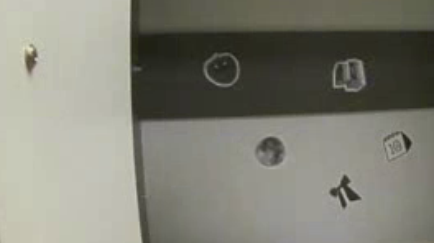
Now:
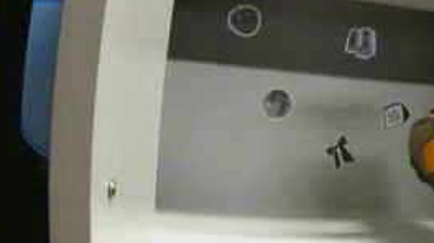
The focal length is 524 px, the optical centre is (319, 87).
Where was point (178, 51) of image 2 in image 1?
[152, 110]
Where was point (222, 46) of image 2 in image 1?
[203, 100]
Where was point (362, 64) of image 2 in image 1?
[354, 98]
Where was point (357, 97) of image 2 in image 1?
[354, 132]
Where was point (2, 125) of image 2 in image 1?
out of view
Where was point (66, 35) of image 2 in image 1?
moved
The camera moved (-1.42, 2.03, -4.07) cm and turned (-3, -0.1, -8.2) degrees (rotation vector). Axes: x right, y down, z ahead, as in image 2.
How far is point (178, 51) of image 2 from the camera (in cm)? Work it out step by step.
Match in image 1: (152, 110)
Lens distortion: too large to triangulate
Depth ≈ 67.9 cm
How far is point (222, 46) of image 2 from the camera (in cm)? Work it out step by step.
Match in image 1: (203, 100)
Lens distortion: too large to triangulate
Depth ≈ 68.9 cm
